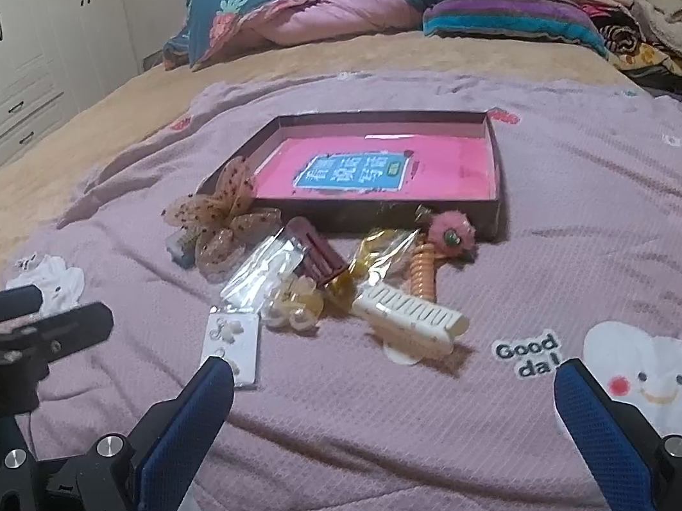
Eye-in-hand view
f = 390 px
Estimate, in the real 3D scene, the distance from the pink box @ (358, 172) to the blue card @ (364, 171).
0.7 cm
